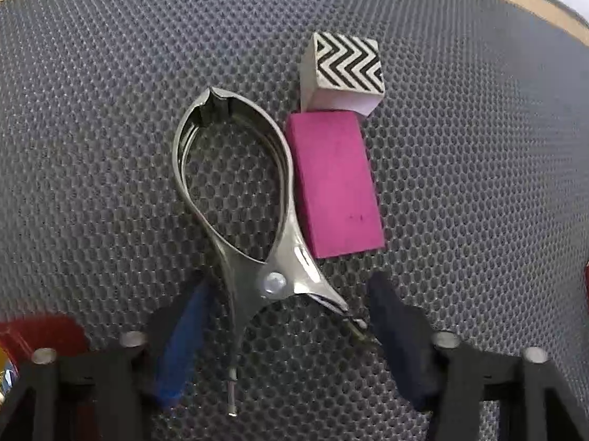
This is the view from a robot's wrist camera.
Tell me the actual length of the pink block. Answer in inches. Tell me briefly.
Lengthwise, the pink block comes in at around 2.4 in.
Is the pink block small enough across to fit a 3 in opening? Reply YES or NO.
YES
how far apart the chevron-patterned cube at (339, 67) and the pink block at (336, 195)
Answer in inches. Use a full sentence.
Taking depth into account, the chevron-patterned cube at (339, 67) and the pink block at (336, 195) are 2.2 in apart.
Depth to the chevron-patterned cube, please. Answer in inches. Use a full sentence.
The distance between the lens and the chevron-patterned cube is 5.2 in.
